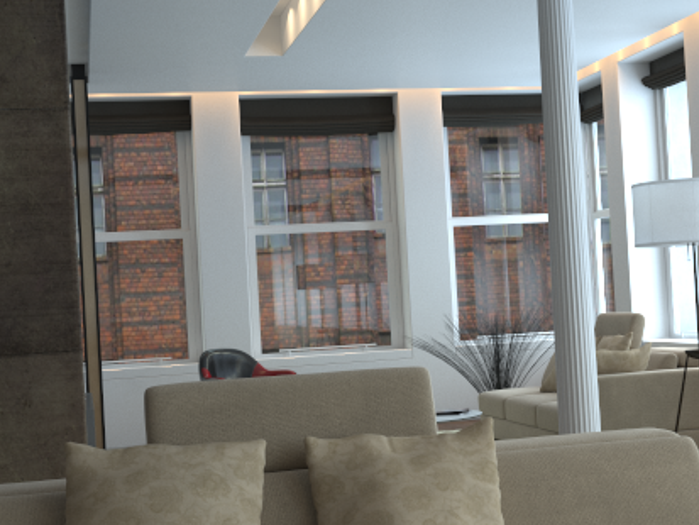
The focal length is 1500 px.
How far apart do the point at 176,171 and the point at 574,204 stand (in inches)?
299

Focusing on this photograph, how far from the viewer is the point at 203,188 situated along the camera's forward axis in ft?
43.6

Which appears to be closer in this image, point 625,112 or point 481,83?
point 625,112

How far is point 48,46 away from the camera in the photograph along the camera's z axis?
641 centimetres

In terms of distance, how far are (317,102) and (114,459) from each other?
998 cm

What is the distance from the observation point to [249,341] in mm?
13299

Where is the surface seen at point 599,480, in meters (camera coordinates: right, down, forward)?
(0.70, 0.61, 4.18)

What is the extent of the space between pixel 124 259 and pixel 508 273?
3490 mm

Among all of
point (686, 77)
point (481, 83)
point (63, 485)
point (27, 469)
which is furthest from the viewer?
point (481, 83)

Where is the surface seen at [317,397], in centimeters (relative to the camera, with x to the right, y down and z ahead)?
(-9, 37, 419)

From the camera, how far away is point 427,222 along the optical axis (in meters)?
13.6

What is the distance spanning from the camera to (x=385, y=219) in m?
13.9

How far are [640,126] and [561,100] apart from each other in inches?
241

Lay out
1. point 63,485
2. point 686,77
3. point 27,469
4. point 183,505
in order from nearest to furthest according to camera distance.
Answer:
point 183,505 → point 63,485 → point 27,469 → point 686,77

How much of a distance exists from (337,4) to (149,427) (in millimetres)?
5749

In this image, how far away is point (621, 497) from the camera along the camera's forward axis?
13.6ft

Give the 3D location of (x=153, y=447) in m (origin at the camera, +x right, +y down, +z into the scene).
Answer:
(-0.50, 0.48, 3.98)

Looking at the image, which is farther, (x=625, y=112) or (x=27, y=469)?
(x=625, y=112)

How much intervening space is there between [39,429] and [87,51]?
5.37 m

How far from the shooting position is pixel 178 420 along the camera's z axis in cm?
411

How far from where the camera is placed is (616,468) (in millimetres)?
4205

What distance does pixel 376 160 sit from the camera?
548 inches

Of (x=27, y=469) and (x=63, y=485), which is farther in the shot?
(x=27, y=469)
